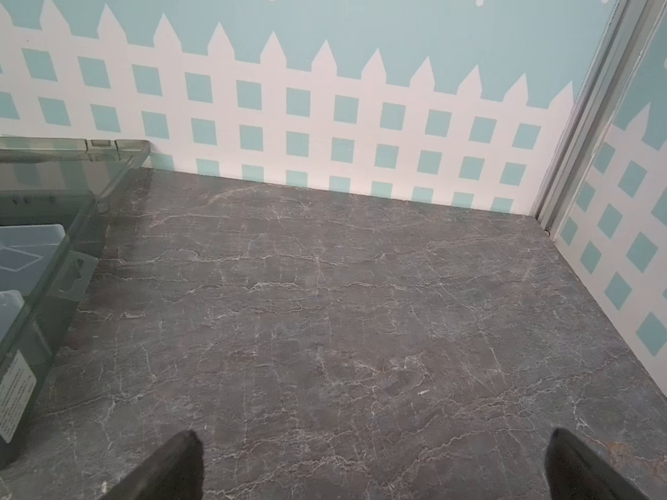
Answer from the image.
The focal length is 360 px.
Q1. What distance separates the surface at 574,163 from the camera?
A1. Its depth is about 436mm.

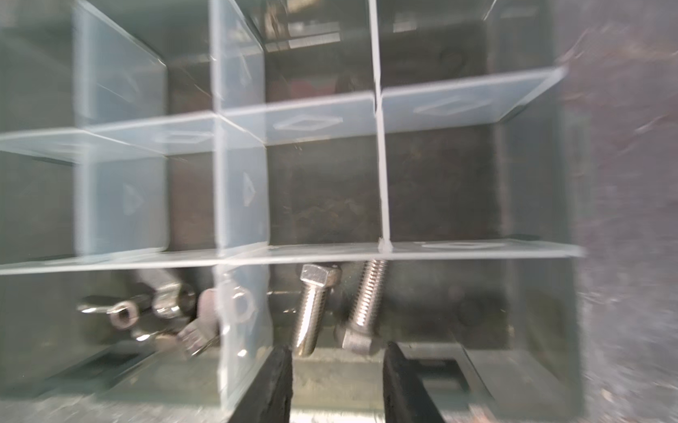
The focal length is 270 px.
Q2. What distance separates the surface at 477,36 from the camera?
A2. Its depth is about 163mm.

